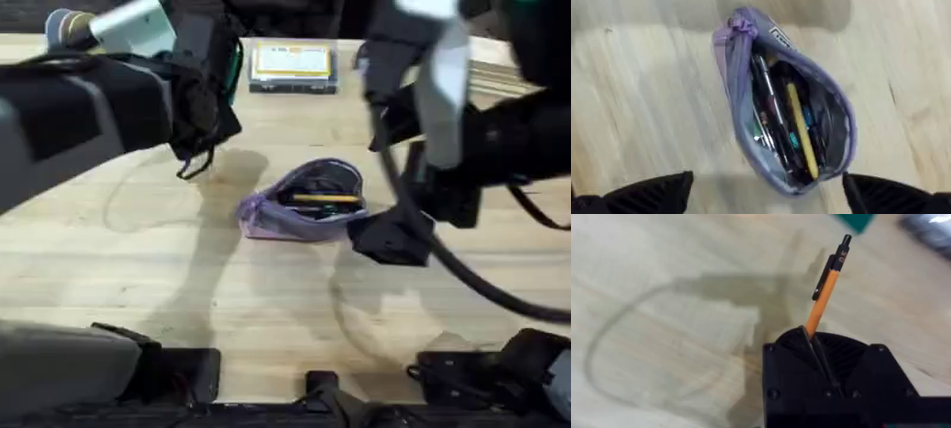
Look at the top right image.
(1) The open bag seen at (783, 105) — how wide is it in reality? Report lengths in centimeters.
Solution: 10.2 cm
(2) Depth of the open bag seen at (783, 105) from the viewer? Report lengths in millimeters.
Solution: 384 mm
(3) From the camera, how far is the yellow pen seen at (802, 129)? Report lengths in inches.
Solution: 15.0 in
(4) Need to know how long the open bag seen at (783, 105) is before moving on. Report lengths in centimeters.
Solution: 21.0 cm
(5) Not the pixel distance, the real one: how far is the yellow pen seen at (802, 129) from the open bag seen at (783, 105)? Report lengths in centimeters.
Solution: 3.4 cm
